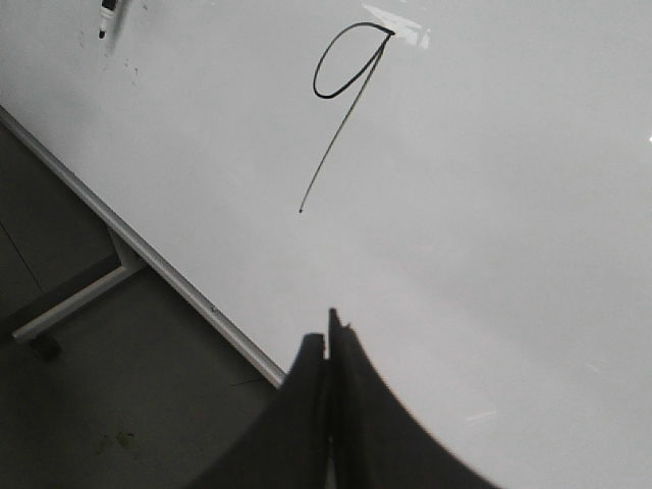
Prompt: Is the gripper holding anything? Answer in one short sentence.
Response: No, nothing can be seen held in the dark gripper at the bottom of the photo.

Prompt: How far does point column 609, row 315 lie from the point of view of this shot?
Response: I'd estimate 0.299 m.

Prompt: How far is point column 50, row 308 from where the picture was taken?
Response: Point column 50, row 308 sits about 1.223 m away.

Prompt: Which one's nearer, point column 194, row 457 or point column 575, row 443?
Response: The closer one is point column 575, row 443.

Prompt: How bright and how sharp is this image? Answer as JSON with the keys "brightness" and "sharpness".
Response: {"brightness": "somewhat dim and grey", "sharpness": "slightly soft"}

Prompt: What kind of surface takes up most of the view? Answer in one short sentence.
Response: It is a smooth, plain white surface with a thin grey edge, like a whiteboard or tabletop.

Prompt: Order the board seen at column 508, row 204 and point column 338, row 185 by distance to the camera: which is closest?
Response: It's the board seen at column 508, row 204.

